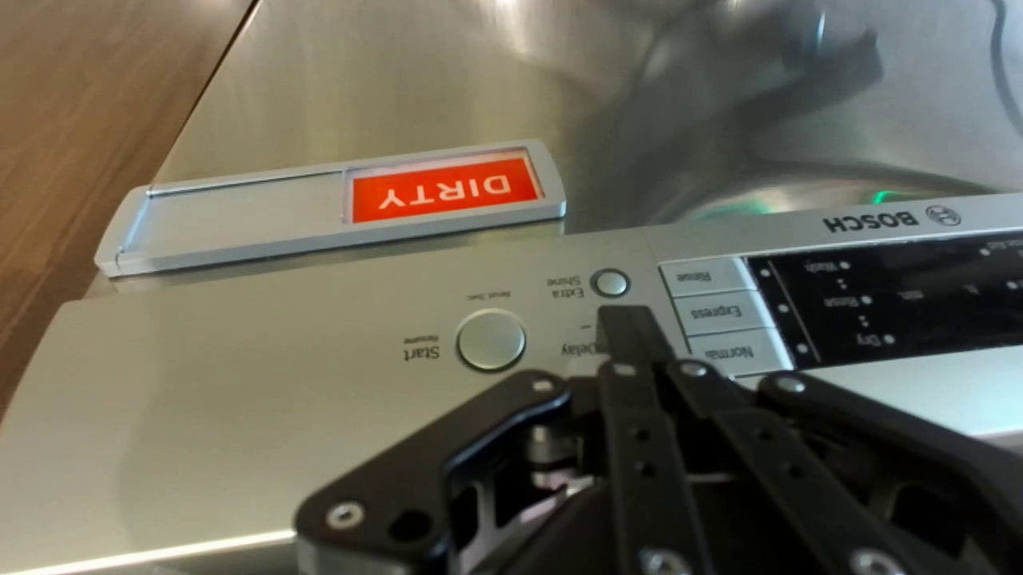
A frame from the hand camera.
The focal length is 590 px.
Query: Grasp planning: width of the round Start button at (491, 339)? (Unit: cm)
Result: approximately 2 cm
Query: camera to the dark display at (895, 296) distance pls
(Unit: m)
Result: approximately 0.19 m
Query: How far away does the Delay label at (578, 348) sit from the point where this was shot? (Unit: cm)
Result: approximately 18 cm
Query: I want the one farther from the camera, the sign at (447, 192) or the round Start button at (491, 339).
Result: the sign
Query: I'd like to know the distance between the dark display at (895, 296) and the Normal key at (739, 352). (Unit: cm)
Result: approximately 6 cm
